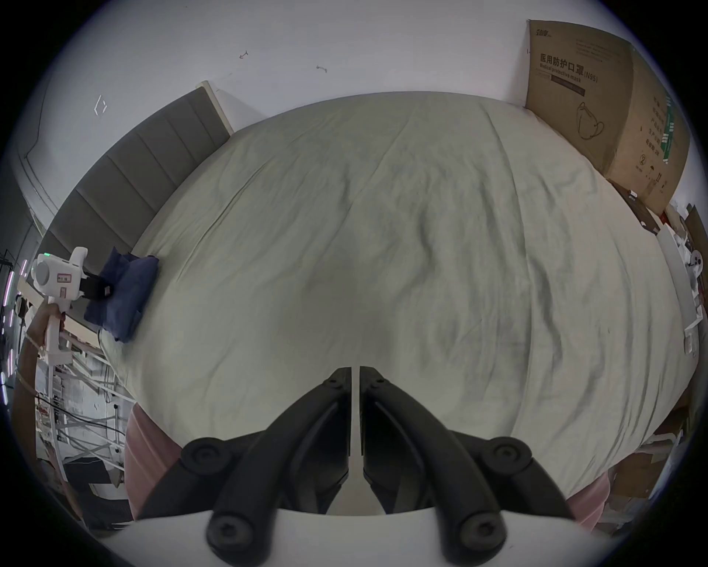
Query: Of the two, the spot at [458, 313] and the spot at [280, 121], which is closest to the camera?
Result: spot at [458, 313]
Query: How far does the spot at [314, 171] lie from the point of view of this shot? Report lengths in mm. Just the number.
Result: 331
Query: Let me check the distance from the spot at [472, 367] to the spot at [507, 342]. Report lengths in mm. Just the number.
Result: 41
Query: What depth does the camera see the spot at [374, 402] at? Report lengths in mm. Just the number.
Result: 73
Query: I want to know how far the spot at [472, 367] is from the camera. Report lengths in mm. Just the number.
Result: 143
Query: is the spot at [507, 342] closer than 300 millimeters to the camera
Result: Yes.
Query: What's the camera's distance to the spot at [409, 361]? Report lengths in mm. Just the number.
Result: 157
